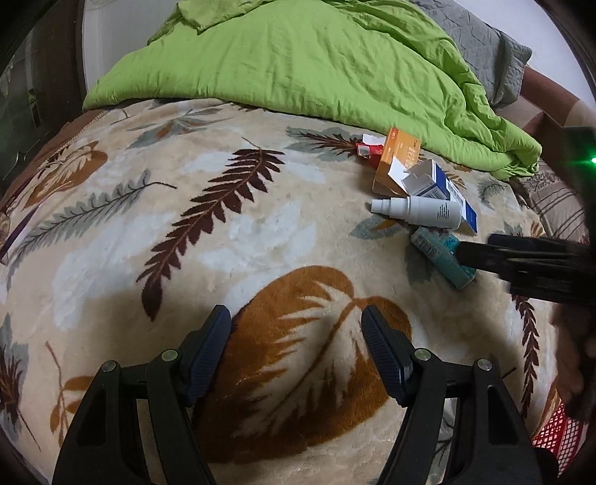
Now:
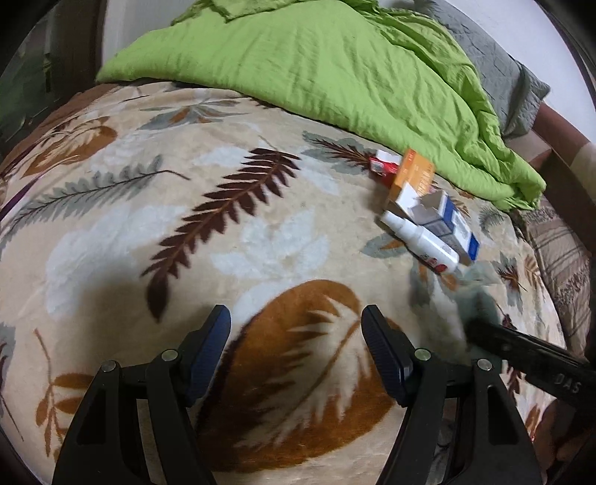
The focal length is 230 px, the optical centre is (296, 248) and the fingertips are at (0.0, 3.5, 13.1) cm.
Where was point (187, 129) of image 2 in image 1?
[171, 141]
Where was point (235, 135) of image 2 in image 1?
[218, 140]
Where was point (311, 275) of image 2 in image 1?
[300, 263]
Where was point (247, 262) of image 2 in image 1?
[235, 257]
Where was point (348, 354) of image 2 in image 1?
[343, 338]
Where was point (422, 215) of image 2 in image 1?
[415, 185]
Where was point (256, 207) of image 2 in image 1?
[242, 205]
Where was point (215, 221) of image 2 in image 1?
[202, 222]
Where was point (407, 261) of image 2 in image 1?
[401, 239]
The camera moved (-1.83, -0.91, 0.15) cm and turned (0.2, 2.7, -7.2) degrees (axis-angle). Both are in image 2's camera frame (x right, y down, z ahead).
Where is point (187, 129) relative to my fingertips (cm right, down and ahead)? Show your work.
In image 1: (171, 141)
Lens distortion: too large to triangulate
Estimated depth ≈ 21.7 cm
Right of the camera ≈ -12.6 cm
Down from the camera ≈ -13.8 cm
Offset = (right, down, depth) - fingertips = (-12.6, -13.8, 21.7) - (0.0, 3.5, 13.1) = (-12.6, -17.3, 8.6) cm
Between the fingers? no
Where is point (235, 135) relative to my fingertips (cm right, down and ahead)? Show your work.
In image 1: (218, 140)
Lens distortion: too large to triangulate
Estimated depth ≈ 25.3 cm
Right of the camera ≈ -7.5 cm
Down from the camera ≈ -14.0 cm
Offset = (right, down, depth) - fingertips = (-7.5, -14.0, 25.3) - (0.0, 3.5, 13.1) = (-7.5, -17.5, 12.2) cm
Between the fingers? no
